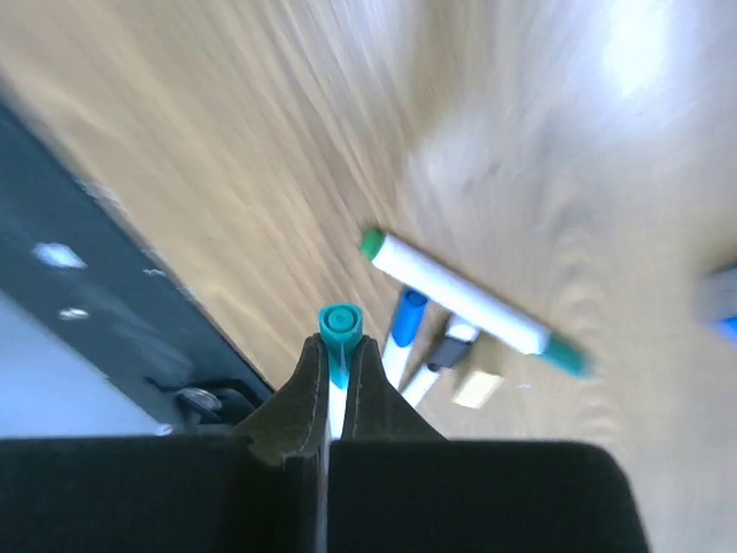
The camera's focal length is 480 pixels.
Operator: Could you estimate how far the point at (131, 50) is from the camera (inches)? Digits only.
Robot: 6.5
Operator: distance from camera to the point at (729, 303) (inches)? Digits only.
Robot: 6.6
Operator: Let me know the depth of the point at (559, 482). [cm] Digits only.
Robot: 3.1
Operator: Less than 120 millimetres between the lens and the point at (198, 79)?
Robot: no
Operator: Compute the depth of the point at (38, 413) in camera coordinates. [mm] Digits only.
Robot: 426
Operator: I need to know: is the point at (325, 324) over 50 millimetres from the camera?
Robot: yes
